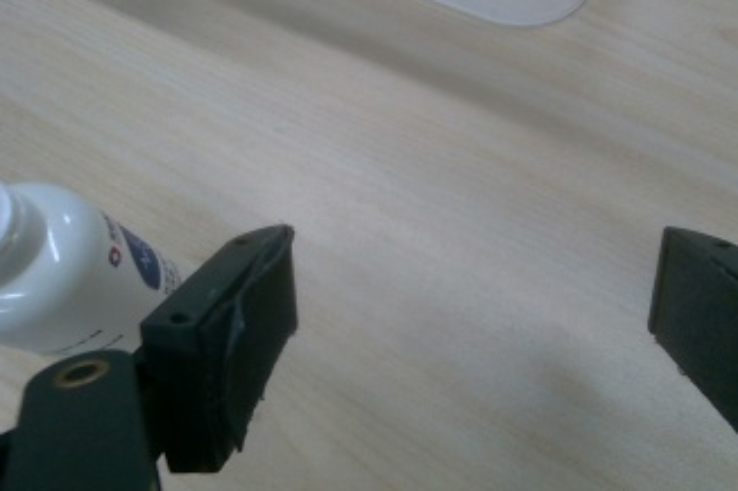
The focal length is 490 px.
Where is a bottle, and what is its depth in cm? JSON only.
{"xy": [59, 281], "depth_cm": 8.5}
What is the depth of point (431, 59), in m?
0.170
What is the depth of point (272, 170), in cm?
15.5
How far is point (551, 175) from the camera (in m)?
0.151
